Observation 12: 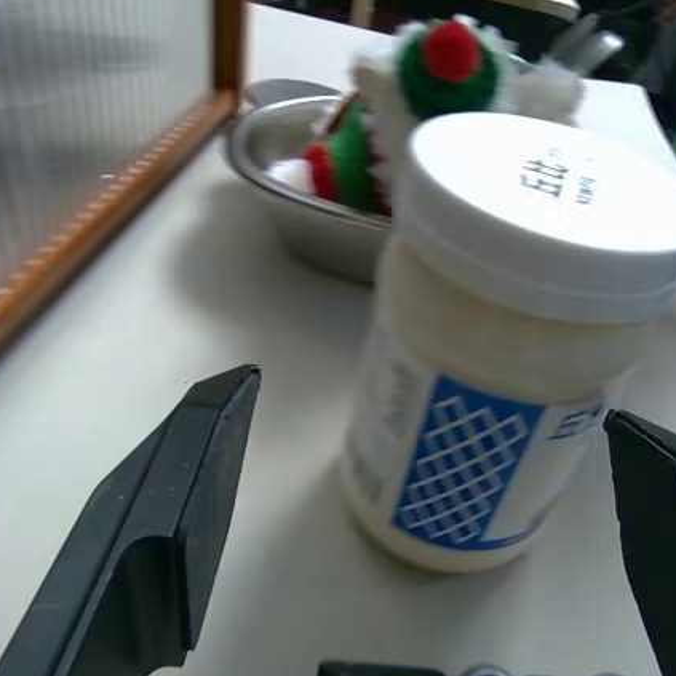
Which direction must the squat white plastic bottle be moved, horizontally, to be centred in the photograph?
left
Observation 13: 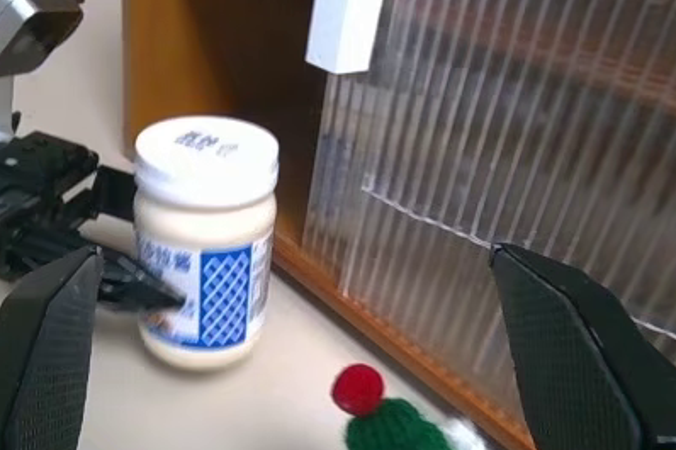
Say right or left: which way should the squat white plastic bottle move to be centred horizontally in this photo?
right
